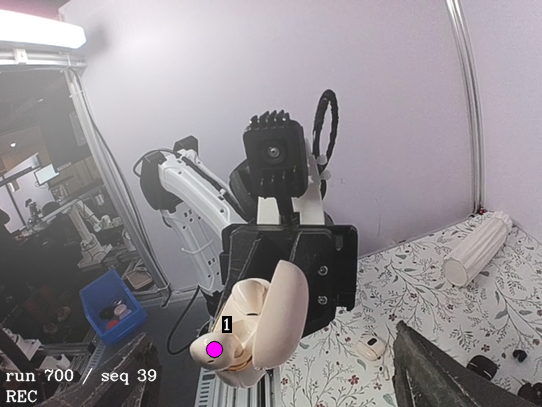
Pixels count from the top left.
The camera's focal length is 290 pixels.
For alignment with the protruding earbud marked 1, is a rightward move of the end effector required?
no

